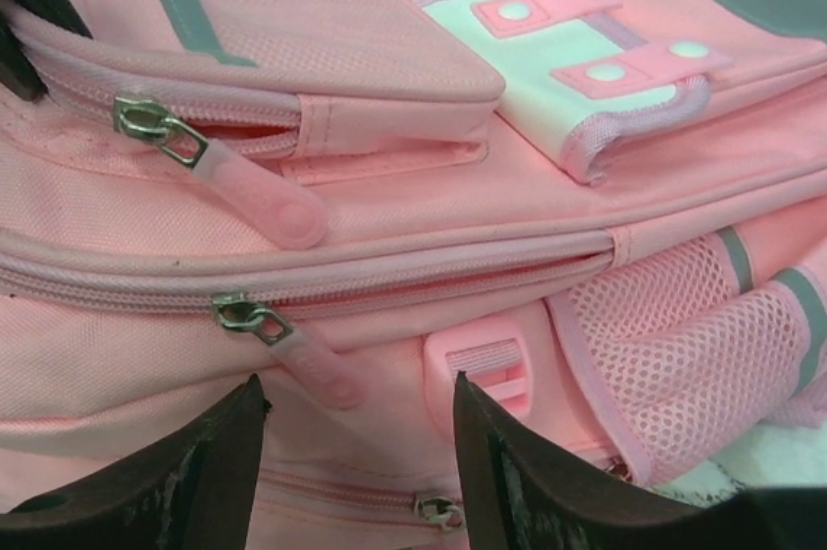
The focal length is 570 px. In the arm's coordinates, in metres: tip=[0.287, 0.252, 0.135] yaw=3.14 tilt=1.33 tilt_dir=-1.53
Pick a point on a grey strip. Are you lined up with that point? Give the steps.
Grey strip: at (189, 16)
Going straight down, the gripper lands at: (359, 401)
Error right in the picture ≈ -0.034 m
Error up in the picture ≈ 0.088 m
Picture right, in the arm's axes = (cos(yaw), sin(yaw)) = (cos(3.14), sin(3.14)) = (-1.000, 0.002)
Picture up, in the arm's axes = (-sin(yaw), cos(yaw)) = (-0.002, -1.000)
Move = error right · picture right + error up · picture up = -0.034 · (-1.000, 0.002) + 0.088 · (-0.002, -1.000) = (0.034, -0.088) m
New position = tip + move = (0.287, 0.252) + (0.034, -0.088) = (0.321, 0.164) m
Distance to move = √(0.034² + (-0.088)²) = 0.094 m
Lined up (within 0.02 m)? 0.094 ≥ 0.02, so no
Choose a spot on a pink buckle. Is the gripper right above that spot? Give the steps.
Pink buckle: at (655, 65)
Going straight down, the gripper lands at: (359, 401)
Error right in the picture ≈ 0.102 m
Error up in the picture ≈ 0.116 m
Picture right, in the arm's axes = (cos(yaw), sin(yaw)) = (cos(3.14), sin(3.14)) = (-1.000, 0.002)
Picture up, in the arm's axes = (-sin(yaw), cos(yaw)) = (-0.002, -1.000)
Move = error right · picture right + error up · picture up = 0.102 · (-1.000, 0.002) + 0.116 · (-0.002, -1.000) = (-0.102, -0.116) m
New position = tip + move = (0.287, 0.252) + (-0.102, -0.116) = (0.185, 0.136) m
Distance to move = √((-0.102)² + (-0.116)²) = 0.154 m
Lined up (within 0.02 m)? 0.154 ≥ 0.02, so no
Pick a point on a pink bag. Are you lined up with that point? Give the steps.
Pink bag: at (536, 183)
Going straight down, the gripper lands at: (359, 401)
Error right in the picture ≈ 0.055 m
Error up in the picture ≈ 0.066 m
Picture right, in the arm's axes = (cos(yaw), sin(yaw)) = (cos(3.14), sin(3.14)) = (-1.000, 0.002)
Picture up, in the arm's axes = (-sin(yaw), cos(yaw)) = (-0.002, -1.000)
Move = error right · picture right + error up · picture up = 0.055 · (-1.000, 0.002) + 0.066 · (-0.002, -1.000) = (-0.055, -0.066) m
New position = tip + move = (0.287, 0.252) + (-0.055, -0.066) = (0.232, 0.186) m
Distance to move = √((-0.055)² + (-0.066)²) = 0.086 m
Lined up (within 0.02 m)? 0.086 ≥ 0.02, so no
